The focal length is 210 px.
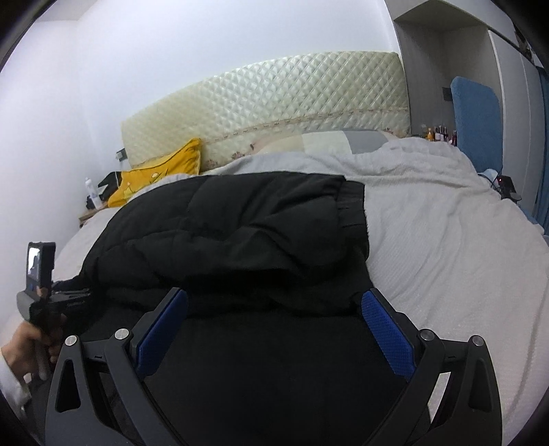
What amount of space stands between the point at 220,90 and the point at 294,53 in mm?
438

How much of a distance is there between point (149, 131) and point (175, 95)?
0.905 feet

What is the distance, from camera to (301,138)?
75.9 centimetres

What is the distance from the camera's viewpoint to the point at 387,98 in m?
0.800

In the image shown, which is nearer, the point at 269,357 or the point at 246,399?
the point at 246,399

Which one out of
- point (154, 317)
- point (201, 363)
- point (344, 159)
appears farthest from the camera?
point (344, 159)

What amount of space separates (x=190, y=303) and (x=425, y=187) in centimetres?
53.9

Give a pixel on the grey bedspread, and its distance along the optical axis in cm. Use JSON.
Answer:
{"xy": [446, 240], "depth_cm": 27.6}

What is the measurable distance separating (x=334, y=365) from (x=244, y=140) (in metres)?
1.054

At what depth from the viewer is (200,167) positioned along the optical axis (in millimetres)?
1099

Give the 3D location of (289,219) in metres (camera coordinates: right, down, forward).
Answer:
(0.014, -0.009, 0.196)

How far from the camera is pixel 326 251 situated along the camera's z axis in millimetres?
190

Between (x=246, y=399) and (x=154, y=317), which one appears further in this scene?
(x=246, y=399)

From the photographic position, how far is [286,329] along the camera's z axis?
0.190 metres

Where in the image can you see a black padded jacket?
(240, 233)

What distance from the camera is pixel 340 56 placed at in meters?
0.729

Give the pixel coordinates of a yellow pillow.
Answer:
[161, 175]

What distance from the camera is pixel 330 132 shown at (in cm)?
74.7

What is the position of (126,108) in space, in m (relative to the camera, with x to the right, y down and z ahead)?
(-1.000, -0.818, 0.996)

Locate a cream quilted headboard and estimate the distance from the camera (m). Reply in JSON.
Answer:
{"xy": [292, 96], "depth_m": 0.875}

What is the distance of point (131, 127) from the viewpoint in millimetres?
1001
